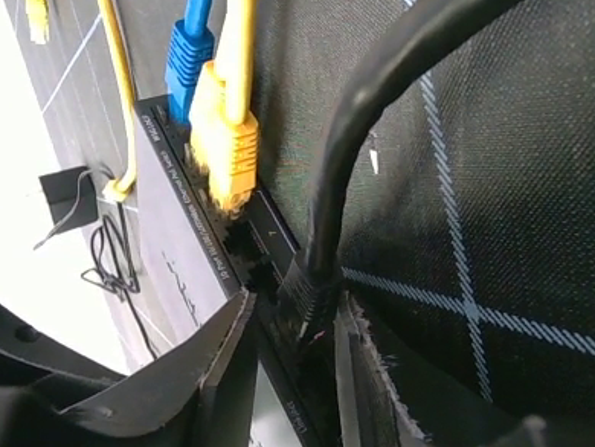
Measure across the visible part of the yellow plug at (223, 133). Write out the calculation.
Real size ≈ 3.6 cm
Edges: (223, 80), (223, 211)
Apparent size = 211 - 80 = 131 px
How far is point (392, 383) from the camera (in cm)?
8.7
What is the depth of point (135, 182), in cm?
35.2
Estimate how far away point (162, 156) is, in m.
0.176
